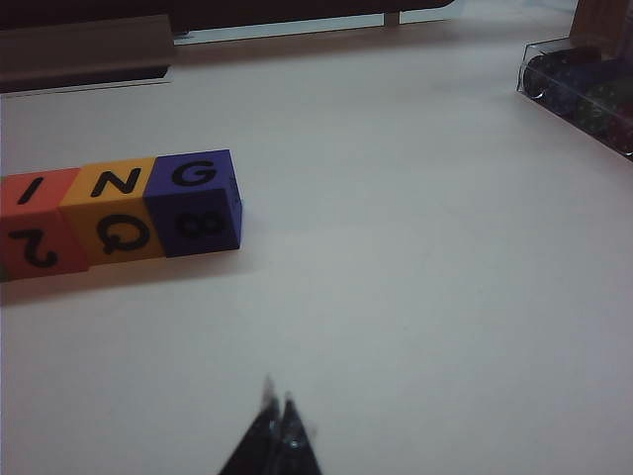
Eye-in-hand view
How far is the red block at (38, 242) displaced sideways from the gripper fingers in inches?

Left by 7.1 inches

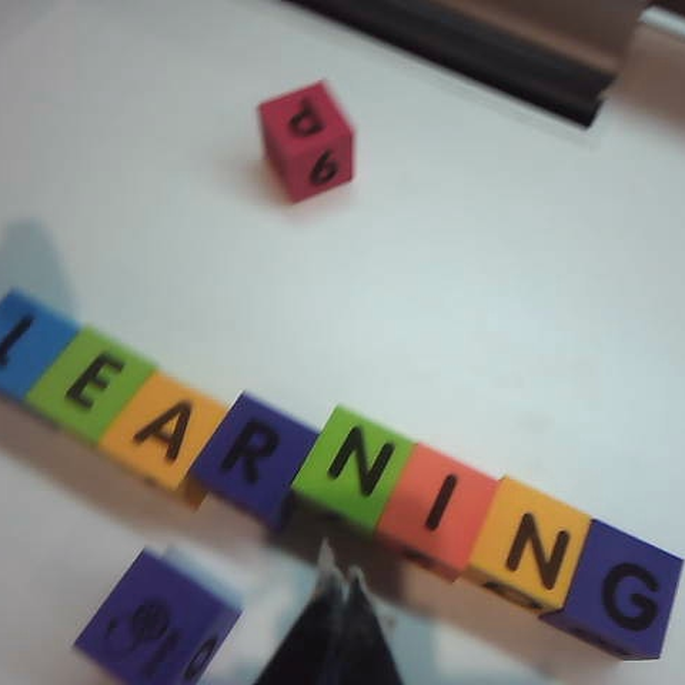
How far is the green block at (96, 377) displaced sideways from the gripper fingers in inches?

Left by 6.6 inches

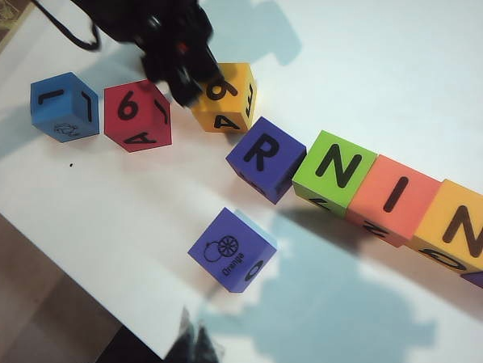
How far is the purple cube at (266, 158) displaced sideways from the gripper fingers in inches?

Right by 1.5 inches

